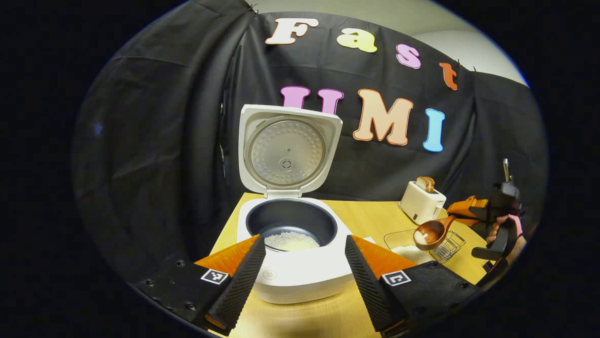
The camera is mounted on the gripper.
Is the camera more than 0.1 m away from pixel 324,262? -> yes
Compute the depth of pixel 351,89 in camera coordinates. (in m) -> ~0.651 m
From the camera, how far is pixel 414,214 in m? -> ~0.554 m
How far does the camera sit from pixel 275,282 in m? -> ~0.146 m
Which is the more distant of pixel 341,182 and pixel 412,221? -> pixel 341,182
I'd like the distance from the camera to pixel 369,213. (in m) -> ~0.634 m
